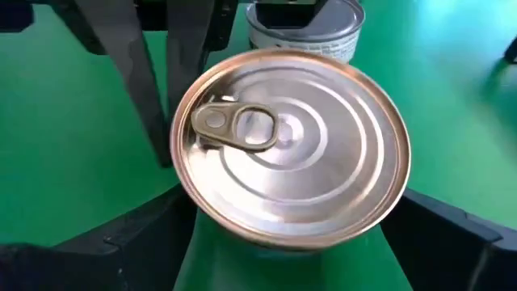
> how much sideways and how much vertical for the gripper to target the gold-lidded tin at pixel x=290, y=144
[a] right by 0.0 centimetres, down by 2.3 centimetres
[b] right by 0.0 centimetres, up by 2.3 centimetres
[b] right by 0.0 centimetres, up by 2.3 centimetres
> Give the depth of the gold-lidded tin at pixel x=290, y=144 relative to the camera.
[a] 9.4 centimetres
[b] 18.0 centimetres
[a] 9.4 centimetres
